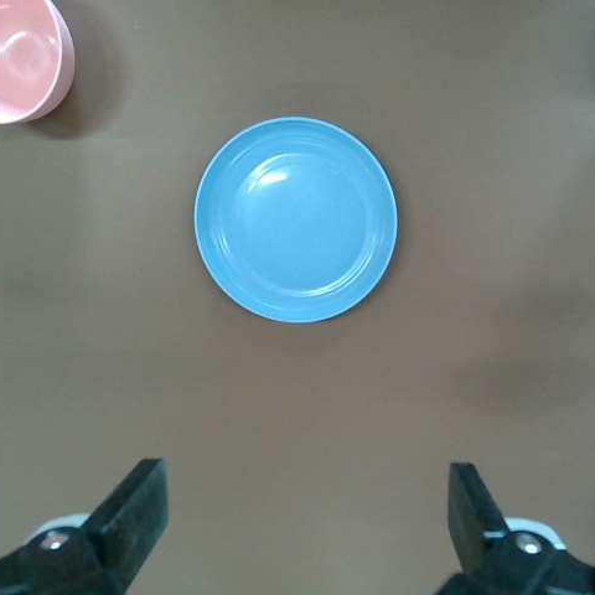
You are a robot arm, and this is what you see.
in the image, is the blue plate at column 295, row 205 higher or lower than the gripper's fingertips Higher.
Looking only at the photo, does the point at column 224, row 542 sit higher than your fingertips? No.
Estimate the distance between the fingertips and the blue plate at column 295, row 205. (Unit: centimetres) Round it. About 36 centimetres.
